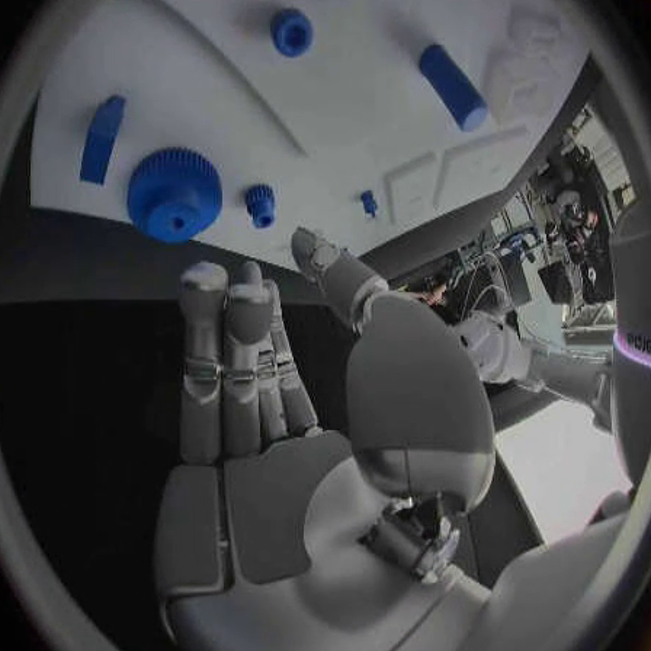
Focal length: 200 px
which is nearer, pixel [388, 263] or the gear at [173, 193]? gear at [173, 193]
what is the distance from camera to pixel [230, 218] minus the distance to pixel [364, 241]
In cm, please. -14.7
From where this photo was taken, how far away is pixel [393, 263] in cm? 49.5
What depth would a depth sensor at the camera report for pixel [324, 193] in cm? 15.8
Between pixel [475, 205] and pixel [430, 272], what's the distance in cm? 143.8
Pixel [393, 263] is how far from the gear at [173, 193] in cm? 50.0
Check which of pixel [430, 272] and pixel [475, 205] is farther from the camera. pixel [430, 272]
